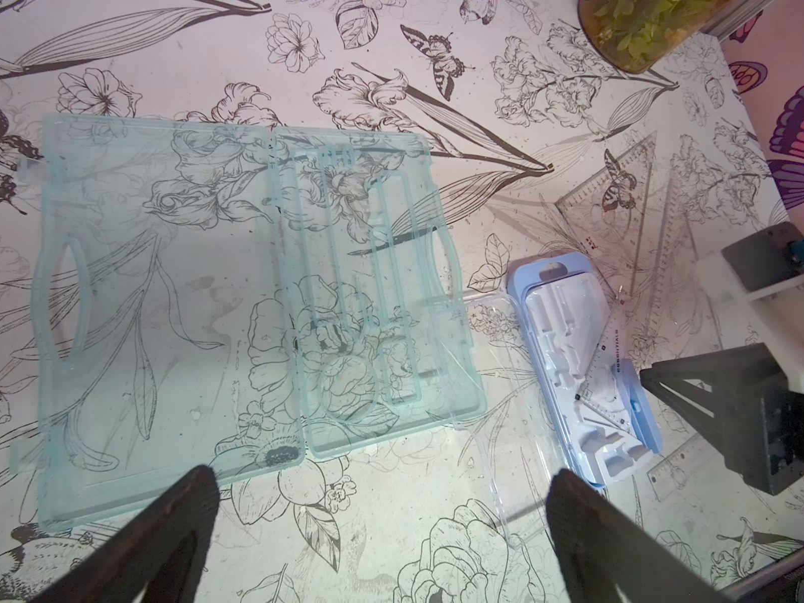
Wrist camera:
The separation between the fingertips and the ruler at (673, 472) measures 39.1cm.
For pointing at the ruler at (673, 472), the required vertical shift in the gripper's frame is down.
